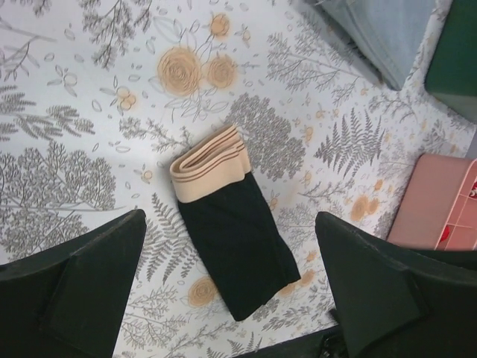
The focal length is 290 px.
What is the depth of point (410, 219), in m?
0.53
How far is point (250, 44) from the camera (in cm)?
27.8
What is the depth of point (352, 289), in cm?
10.5
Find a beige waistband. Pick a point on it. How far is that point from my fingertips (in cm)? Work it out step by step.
Where the fingertips would meet: at (229, 217), depth ≈ 14.9 cm
Beige waistband: at (218, 163), depth ≈ 26.0 cm
Forward = object depth − fingertip depth = 26.0 − 14.9 = 11.1 cm
Right of the fingertips ≈ -1.2 cm
Down from the fingertips ≈ -3.4 cm
Straight-line distance = √(forward² + right² + down²) = √(11.1² + (-1.2)² + (-3.4)²) = 11.7 cm
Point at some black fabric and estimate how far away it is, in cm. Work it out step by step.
Pixel: (247, 259)
Opposite edges: (204, 264), (276, 228)
Size in pixels = √((276 − 204)² + (264 − 228)²) = 80 px
Actual size ≈ 9.8 cm
Distance from the camera = focal length × actual size / size in pixels = 290 × 9.8 / 80 = 35.5 cm
